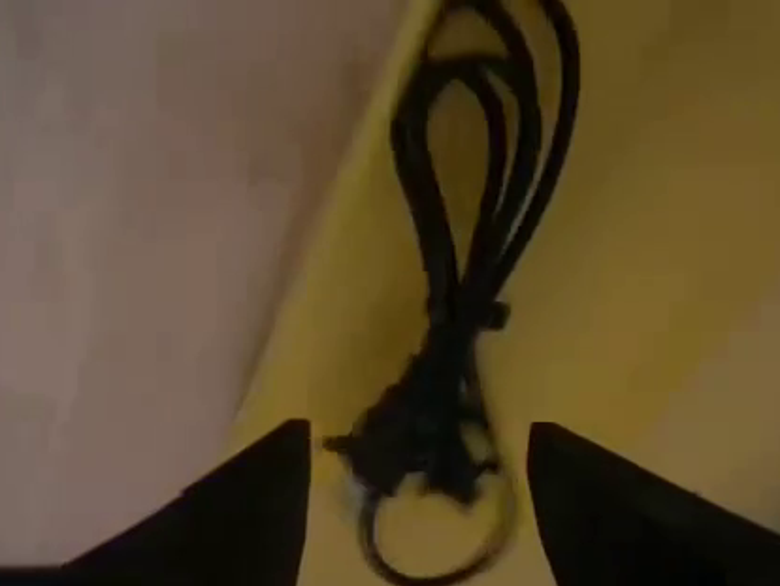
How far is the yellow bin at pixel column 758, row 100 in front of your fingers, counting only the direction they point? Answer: 0.043 m
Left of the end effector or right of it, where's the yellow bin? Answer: right
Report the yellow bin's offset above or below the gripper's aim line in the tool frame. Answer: up 0.060 m
